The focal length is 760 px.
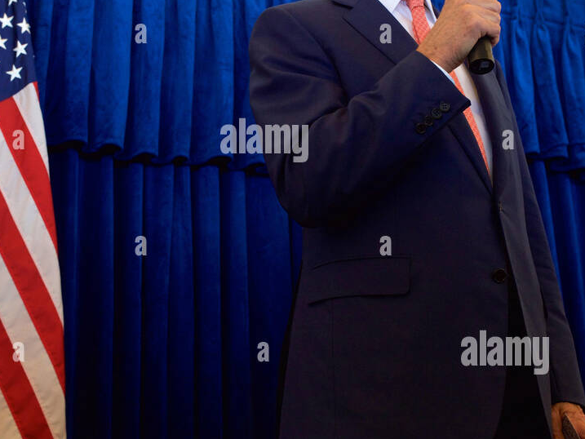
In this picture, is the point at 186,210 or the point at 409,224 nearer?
the point at 409,224

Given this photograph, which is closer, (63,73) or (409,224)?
(409,224)

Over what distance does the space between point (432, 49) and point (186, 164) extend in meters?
1.84

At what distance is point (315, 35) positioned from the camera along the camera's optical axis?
4.61ft

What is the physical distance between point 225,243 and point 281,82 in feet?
5.55

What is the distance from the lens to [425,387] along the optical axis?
3.90 ft

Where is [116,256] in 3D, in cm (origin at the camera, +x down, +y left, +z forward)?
(14, 65, 279)

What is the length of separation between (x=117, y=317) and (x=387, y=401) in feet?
5.73

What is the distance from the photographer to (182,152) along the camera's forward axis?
2862 millimetres

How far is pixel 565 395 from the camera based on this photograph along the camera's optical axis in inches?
56.7

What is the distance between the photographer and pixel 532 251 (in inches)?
62.5

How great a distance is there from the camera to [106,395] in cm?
262

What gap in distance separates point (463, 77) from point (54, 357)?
1.48m

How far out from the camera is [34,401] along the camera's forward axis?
7.30 feet

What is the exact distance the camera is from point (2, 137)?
2421mm

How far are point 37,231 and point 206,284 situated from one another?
2.31 feet

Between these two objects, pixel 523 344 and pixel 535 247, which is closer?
pixel 523 344

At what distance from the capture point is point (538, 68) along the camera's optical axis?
144 inches

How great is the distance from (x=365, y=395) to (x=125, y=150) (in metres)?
1.89

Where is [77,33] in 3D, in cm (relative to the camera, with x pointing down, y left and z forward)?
(-71, 81, 282)

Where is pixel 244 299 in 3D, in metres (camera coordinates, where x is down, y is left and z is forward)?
(0.30, 0.18, 2.89)

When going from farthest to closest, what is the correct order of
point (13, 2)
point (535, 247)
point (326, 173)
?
1. point (13, 2)
2. point (535, 247)
3. point (326, 173)

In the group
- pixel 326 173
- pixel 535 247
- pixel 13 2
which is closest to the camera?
pixel 326 173
